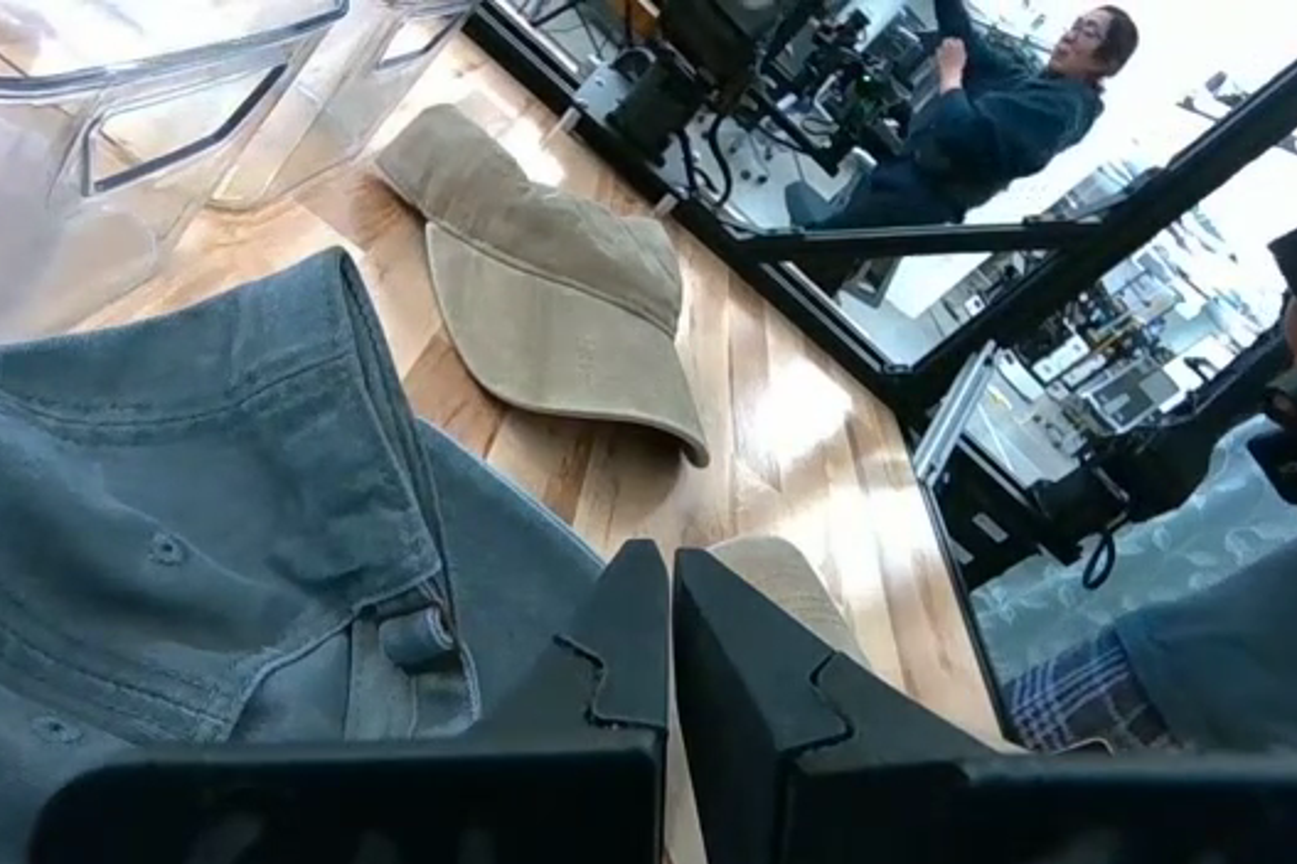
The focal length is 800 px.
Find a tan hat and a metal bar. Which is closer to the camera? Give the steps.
Tan hat: pixel (557, 272), depth ≈ 42.0 cm
Metal bar: pixel (1034, 235), depth ≈ 67.0 cm
Compare the depths: 42.0 < 67.0
Closer to the camera: tan hat
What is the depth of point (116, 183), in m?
0.199
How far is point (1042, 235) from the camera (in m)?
0.672
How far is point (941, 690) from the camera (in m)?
0.454
